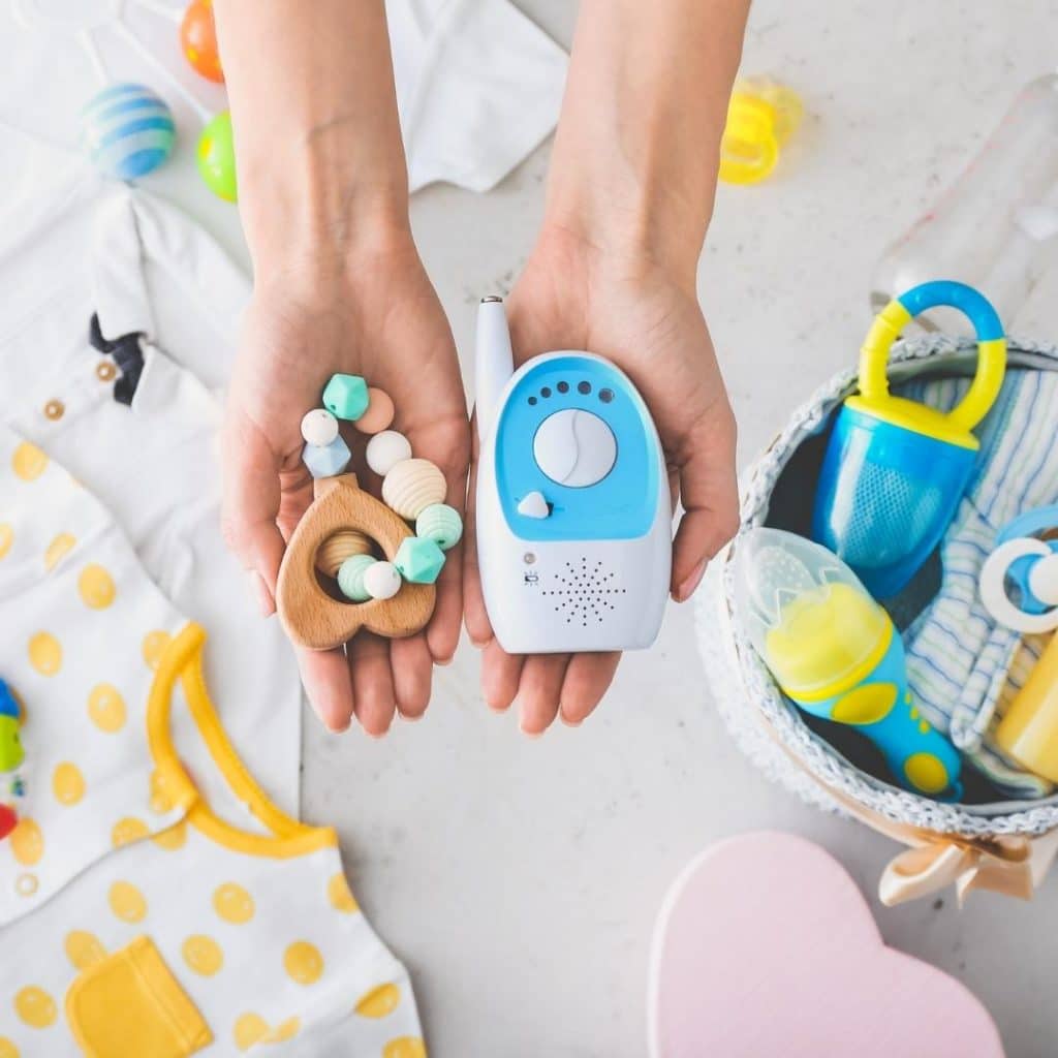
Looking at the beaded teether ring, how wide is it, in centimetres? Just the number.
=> 6.4
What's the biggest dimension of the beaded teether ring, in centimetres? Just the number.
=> 10.0
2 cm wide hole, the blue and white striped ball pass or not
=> No.
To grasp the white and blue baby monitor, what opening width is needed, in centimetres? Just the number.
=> 7.3
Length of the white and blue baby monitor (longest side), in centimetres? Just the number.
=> 14.1
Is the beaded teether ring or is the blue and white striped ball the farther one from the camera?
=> blue and white striped ball
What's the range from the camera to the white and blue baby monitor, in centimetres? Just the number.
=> 71.3
